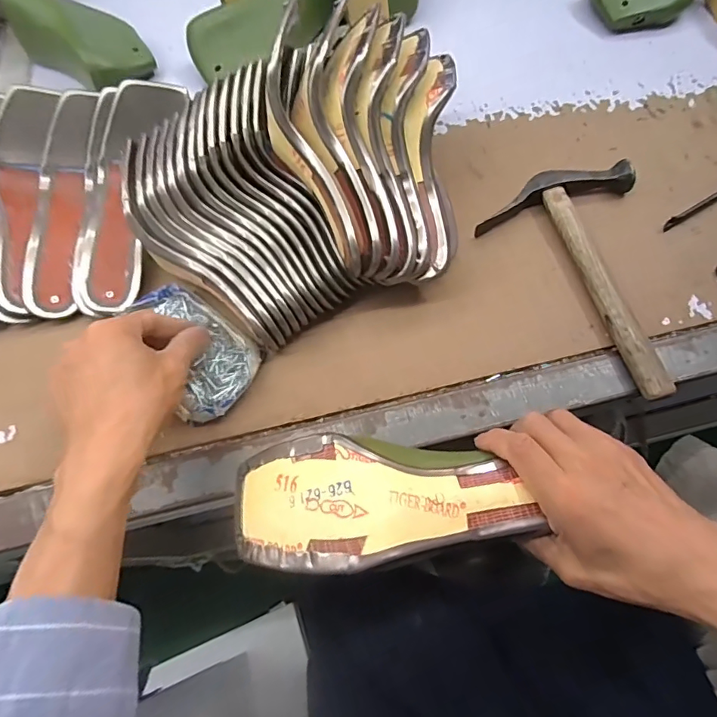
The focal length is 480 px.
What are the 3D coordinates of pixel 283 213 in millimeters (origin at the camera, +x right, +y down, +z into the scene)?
(-62, -129, 423)

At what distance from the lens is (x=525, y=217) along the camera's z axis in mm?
446

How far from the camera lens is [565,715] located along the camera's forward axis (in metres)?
0.371

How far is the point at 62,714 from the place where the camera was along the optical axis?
0.809 feet

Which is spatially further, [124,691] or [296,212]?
[296,212]

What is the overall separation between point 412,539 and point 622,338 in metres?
0.237

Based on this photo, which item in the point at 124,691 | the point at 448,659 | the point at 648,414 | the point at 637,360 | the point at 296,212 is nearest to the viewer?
the point at 124,691

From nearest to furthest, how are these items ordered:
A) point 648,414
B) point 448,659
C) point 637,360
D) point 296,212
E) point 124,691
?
point 124,691
point 637,360
point 296,212
point 448,659
point 648,414

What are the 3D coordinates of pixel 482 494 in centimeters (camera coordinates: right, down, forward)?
(7.7, 8.1, 29.0)

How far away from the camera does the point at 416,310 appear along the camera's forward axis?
422mm

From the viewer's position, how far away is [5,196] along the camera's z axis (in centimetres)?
48.8

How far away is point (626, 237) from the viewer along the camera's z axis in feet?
1.402

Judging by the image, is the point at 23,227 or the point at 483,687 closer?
the point at 483,687

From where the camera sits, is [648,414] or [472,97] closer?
[472,97]

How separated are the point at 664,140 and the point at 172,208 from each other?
486 mm

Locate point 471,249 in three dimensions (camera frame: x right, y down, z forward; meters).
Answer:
(0.109, -0.104, 0.440)

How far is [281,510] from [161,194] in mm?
280

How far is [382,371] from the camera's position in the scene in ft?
1.318

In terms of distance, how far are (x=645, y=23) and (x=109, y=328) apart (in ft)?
2.173

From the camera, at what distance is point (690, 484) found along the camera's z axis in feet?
1.316

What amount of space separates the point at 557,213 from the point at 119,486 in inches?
15.69

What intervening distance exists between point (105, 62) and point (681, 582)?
0.699m

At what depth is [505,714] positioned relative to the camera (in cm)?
40.5
